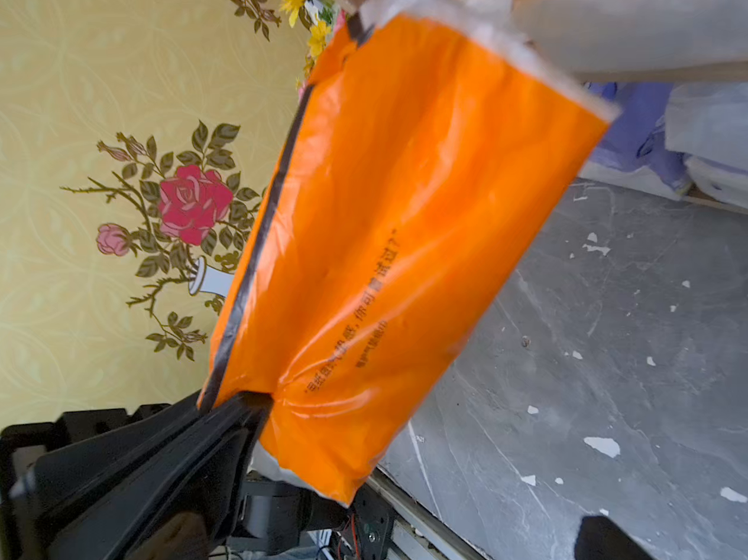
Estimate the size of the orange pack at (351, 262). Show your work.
Actual span: about 12.1 cm
Edge pixels: (266, 393), (504, 30)
Span in pixels = sqrt((504 - 266)^2 + (393 - 30)^2) = 434 px
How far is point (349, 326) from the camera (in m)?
0.123
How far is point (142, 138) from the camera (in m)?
0.636
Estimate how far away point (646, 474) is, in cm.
27.4
